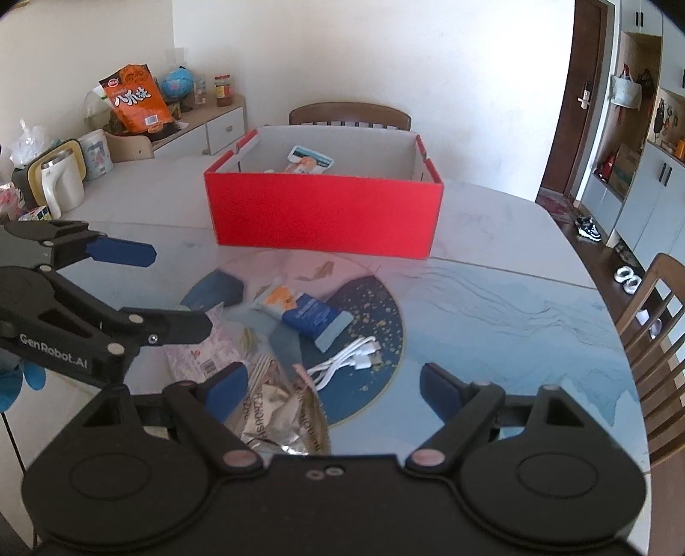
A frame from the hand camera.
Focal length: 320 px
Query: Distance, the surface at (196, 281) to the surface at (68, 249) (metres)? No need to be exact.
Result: My estimate is 0.21 m.
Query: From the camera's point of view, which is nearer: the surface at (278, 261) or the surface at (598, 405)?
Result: The surface at (598, 405) is closer to the camera.
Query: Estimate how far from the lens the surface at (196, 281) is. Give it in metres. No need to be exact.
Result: 0.36 m from the camera.
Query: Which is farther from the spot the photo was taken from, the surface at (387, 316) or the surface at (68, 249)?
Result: The surface at (387, 316) is farther.
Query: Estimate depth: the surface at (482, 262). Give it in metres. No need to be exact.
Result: Maybe 0.40 m.
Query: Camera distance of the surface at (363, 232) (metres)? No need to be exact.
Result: I'd estimate 0.38 m.
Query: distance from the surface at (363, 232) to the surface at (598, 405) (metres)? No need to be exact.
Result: The distance is about 0.34 m.
